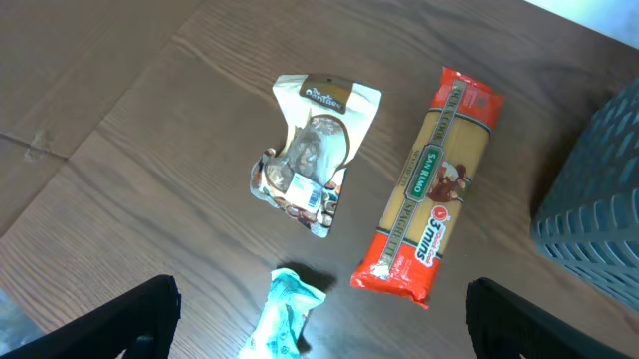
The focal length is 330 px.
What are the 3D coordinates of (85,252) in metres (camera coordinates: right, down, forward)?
(-0.348, 0.107, 0.472)

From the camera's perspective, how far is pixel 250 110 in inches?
19.60

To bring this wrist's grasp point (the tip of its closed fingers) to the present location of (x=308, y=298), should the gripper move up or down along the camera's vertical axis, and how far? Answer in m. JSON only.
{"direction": "down", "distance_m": 0.106}

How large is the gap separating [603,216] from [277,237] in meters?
0.348

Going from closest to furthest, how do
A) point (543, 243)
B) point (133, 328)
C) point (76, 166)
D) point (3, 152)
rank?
point (133, 328), point (543, 243), point (3, 152), point (76, 166)

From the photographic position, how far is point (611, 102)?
0.370 m

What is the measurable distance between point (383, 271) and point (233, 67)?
1.267 ft

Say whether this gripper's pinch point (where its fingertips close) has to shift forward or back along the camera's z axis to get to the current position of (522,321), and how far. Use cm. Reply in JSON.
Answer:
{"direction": "back", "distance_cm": 2.5}

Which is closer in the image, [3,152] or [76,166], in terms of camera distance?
[3,152]

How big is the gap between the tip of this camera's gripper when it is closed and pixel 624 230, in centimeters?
25.7

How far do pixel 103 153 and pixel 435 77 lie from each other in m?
0.527

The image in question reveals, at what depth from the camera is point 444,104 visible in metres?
0.439

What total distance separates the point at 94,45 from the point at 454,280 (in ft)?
1.968

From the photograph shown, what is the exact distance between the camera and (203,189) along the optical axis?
47.5 centimetres

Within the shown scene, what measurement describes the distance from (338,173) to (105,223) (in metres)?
0.355

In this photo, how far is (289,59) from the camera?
51.3 cm

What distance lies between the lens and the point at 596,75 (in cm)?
45.7

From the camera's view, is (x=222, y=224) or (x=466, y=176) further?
(x=222, y=224)

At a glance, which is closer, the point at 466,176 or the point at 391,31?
the point at 466,176

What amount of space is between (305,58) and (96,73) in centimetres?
31.8

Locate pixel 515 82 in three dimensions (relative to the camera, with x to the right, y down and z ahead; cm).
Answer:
(28.1, -14.2, 46.7)

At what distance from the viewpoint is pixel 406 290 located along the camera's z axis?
1.275 ft

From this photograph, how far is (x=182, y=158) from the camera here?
0.491m

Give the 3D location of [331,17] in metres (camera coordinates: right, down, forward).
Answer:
(0.016, -0.265, 0.525)

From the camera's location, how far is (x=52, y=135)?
480mm

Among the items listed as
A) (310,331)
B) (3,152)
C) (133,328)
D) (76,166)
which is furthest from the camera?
(76,166)

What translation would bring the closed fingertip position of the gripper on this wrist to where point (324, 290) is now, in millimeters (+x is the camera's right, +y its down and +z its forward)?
(5, 111, 329)
